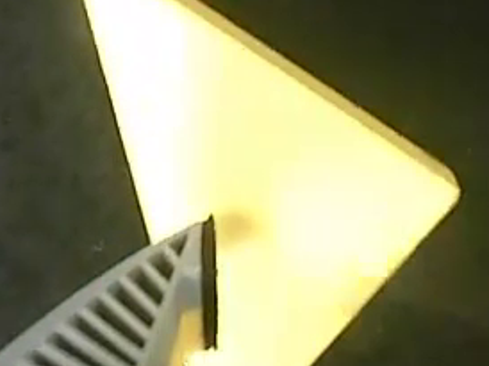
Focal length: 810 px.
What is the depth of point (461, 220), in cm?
13.1
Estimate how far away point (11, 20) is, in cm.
11.8
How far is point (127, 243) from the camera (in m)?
0.13
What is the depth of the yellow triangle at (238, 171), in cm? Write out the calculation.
True size ≈ 4.0 cm
Endpoints: (139, 199), (389, 131)
Size in pixels = √((389 − 139)² + (199 − 131)²) = 259 px
Distance from the camera = focal length × true size / size in pixels = 810 × 4.0 / 259 = 12.5 cm
